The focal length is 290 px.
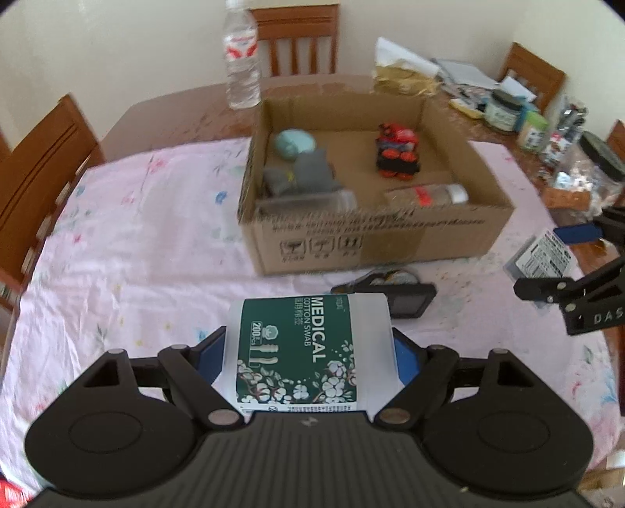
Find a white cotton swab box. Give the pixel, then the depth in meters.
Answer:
[305,344], 0.125 meters

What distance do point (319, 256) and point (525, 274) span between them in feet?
0.576

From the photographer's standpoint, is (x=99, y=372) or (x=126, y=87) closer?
(x=99, y=372)

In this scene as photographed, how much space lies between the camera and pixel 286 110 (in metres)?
0.369

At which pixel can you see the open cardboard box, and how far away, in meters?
(374, 242), 0.244 meters

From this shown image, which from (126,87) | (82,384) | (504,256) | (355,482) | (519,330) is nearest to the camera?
(355,482)

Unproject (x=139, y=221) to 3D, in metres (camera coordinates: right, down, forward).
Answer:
(-0.212, -0.051, 0.317)

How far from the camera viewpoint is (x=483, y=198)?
270 millimetres

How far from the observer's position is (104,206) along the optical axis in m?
0.338

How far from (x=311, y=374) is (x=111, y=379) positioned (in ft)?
0.261

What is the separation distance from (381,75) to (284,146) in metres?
0.304

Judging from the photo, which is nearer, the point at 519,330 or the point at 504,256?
the point at 519,330

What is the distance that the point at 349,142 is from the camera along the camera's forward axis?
1.259 feet

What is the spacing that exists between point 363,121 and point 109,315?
1.365 feet

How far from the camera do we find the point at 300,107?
1.212ft

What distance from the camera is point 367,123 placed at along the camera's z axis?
15.56 inches

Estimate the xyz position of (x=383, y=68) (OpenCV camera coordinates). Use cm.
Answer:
(14.7, -38.3, 46.9)

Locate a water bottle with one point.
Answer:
(242,58)

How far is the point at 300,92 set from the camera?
0.517 m

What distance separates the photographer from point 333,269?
0.273 meters
